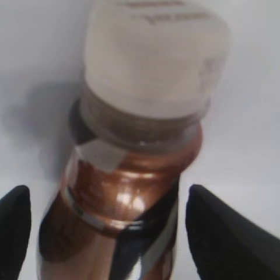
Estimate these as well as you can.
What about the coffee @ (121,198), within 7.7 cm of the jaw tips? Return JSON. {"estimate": true}
